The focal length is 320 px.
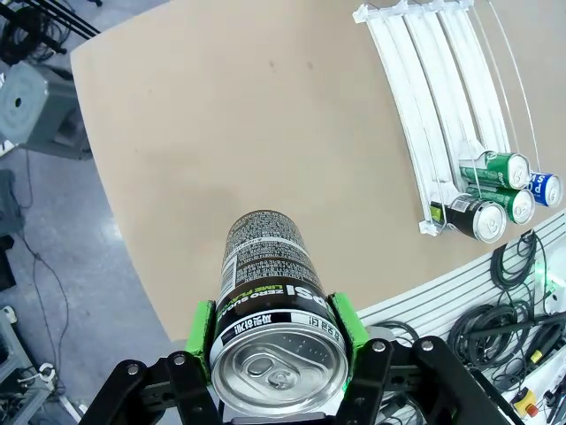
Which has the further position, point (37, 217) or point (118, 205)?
point (37, 217)

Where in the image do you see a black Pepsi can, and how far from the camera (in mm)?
[270,310], 111 mm

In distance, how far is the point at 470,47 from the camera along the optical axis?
1.476ft

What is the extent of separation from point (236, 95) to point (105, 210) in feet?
3.788

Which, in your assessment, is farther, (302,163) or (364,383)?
(302,163)

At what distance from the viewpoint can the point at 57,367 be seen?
145.5cm

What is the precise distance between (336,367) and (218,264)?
0.406m

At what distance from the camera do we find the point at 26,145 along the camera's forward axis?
2.813ft

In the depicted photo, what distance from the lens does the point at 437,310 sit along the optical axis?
0.706 m

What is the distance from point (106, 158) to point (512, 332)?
1078mm

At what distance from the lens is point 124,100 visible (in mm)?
438

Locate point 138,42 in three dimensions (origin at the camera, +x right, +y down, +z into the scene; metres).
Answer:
(-0.228, -0.276, 0.423)

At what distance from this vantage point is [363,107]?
46.5 cm

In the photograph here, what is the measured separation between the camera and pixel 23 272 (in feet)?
4.408

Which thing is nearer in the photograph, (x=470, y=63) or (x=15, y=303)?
(x=470, y=63)

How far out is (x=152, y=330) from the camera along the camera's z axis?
4.726ft

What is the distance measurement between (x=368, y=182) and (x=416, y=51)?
9.42 inches

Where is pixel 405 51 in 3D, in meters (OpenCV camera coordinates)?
(0.199, -0.266, 0.445)
